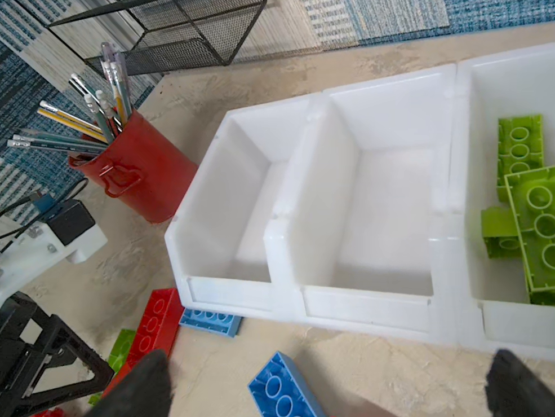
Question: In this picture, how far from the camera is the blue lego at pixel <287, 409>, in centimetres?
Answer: 28.4

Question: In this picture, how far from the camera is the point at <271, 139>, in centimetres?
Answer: 41.0

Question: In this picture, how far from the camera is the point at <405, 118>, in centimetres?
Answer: 31.6

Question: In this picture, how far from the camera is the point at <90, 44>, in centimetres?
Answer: 76.7

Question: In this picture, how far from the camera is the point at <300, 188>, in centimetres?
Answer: 29.1

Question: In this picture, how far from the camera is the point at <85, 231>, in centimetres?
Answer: 36.6

